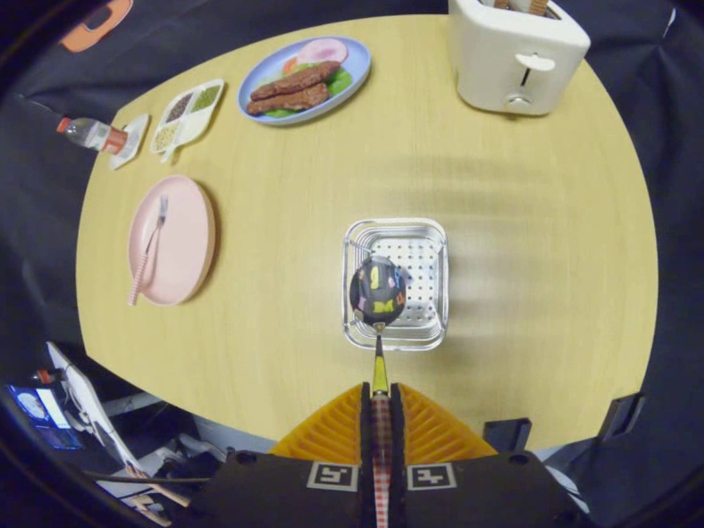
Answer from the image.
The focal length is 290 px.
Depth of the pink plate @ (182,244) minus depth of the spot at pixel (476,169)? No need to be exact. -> 87 millimeters
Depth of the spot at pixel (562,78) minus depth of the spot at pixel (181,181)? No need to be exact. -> -196 millimeters
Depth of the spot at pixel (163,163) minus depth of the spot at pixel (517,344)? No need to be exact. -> 144 millimeters
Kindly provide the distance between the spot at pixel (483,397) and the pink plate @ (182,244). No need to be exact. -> 467 millimeters
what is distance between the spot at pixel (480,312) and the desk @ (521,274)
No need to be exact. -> 66 millimeters
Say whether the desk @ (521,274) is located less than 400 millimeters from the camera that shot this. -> yes
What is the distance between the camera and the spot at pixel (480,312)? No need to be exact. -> 282 millimeters
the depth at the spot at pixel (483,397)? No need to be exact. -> 273 millimeters
